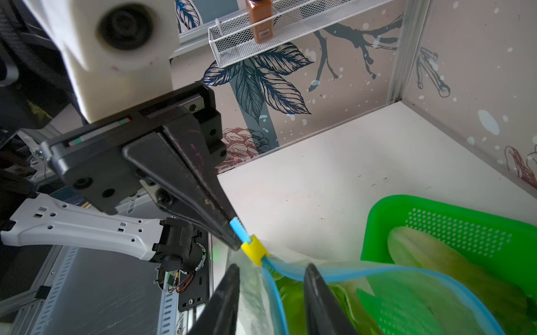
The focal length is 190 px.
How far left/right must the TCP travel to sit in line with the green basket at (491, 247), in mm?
378 mm right
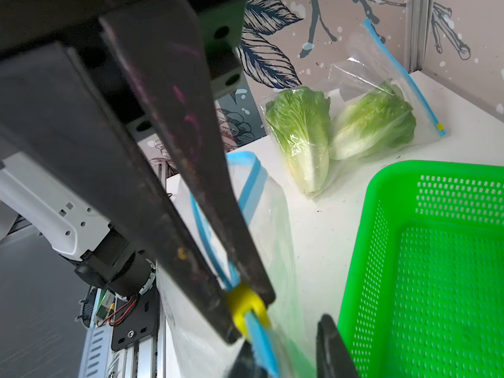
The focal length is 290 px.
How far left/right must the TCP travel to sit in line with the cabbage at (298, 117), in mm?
11 mm right
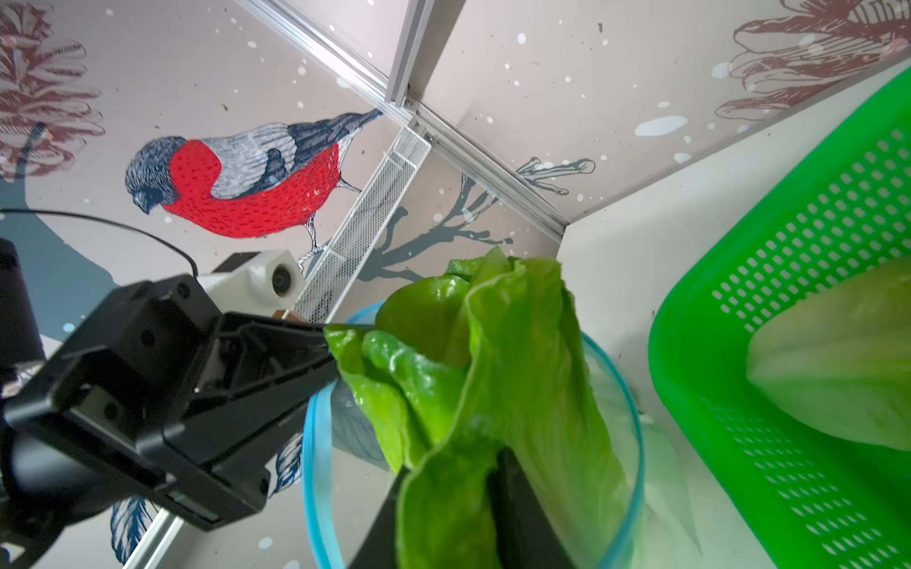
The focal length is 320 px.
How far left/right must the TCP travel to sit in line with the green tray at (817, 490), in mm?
186 mm right
